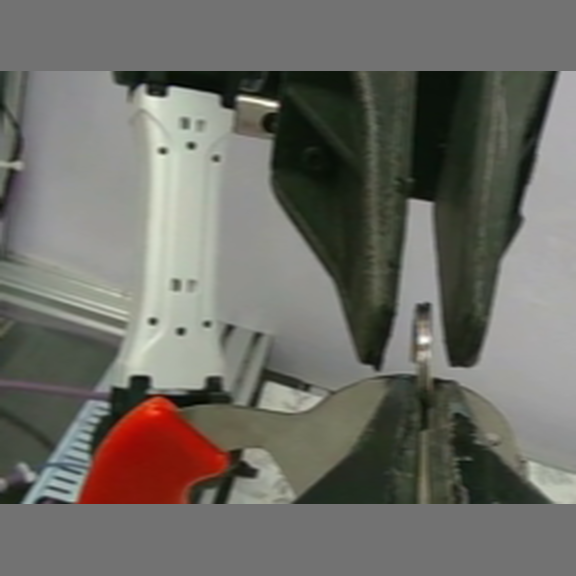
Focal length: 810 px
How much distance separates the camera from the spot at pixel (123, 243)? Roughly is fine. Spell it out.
thirty-four inches
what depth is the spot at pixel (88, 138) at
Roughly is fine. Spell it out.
thirty-two inches
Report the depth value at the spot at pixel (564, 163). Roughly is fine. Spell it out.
twenty-nine inches
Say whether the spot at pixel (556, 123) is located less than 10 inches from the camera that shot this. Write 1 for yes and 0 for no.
0
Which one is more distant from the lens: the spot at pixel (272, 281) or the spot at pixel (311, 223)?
the spot at pixel (272, 281)
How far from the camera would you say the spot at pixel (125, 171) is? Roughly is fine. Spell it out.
thirty-two inches
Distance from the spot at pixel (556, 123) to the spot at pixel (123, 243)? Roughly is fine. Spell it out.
eighteen inches
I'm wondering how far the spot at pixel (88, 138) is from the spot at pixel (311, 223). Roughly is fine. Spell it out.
twenty-six inches
